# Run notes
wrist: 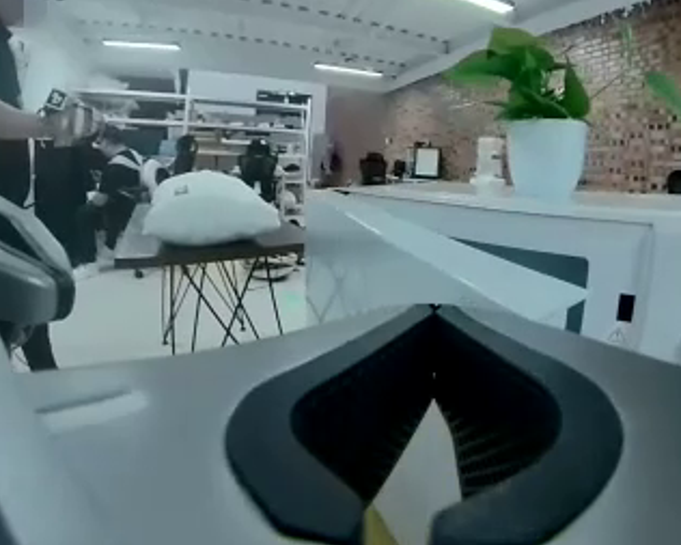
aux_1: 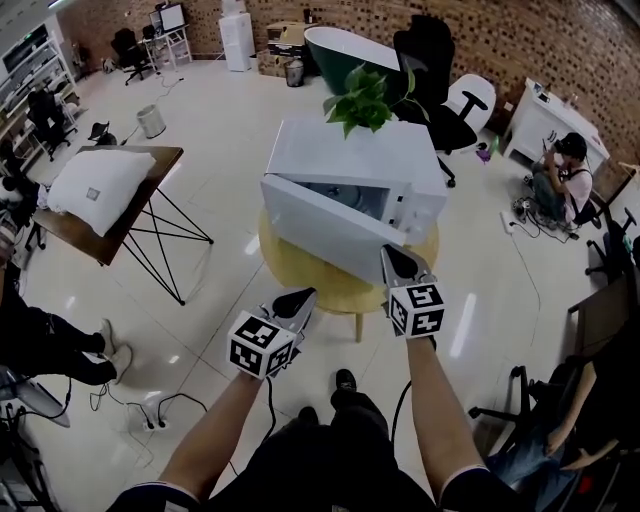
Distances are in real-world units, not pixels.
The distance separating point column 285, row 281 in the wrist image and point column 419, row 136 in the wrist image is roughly 2.97 meters.
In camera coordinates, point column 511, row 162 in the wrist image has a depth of 0.31 meters.
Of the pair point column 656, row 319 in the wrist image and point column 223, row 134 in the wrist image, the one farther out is point column 223, row 134 in the wrist image.
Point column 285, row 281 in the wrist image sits 2.91 meters from the camera.
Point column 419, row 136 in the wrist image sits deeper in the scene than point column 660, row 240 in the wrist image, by 4.25 meters.
